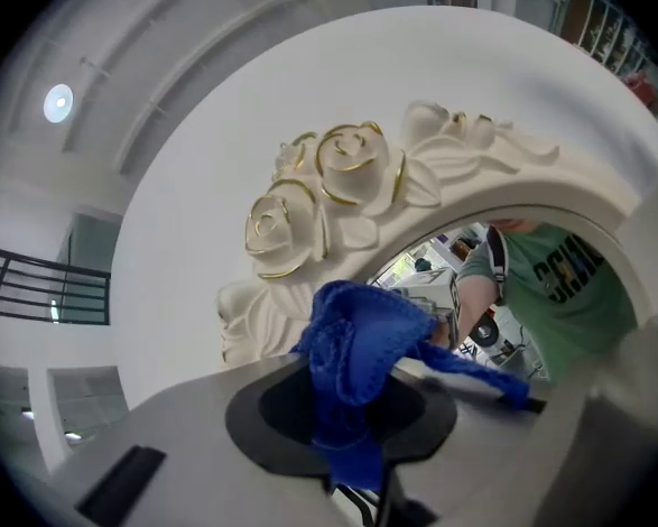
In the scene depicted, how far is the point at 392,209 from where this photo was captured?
0.077m

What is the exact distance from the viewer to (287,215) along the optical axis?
0.080 meters

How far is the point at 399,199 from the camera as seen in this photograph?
0.248 ft

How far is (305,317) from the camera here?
0.088 metres

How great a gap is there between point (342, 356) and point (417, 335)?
0.041 m

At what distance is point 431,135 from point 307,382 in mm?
150

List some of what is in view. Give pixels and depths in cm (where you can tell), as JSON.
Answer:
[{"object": "blue cloth", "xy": [359, 339], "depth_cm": 8.7}, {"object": "glass", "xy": [504, 283]}]

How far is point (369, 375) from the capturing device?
0.250 feet

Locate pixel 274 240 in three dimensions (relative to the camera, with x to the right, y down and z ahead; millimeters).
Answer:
(-28, -12, 84)

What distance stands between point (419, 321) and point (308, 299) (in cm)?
6.0

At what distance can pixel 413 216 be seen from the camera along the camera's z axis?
7.5 centimetres

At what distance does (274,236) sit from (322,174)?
3.9 centimetres

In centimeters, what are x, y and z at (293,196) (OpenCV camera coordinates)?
(-1.8, -3.4, 8.2)

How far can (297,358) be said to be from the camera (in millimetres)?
88

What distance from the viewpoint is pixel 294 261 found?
0.084m
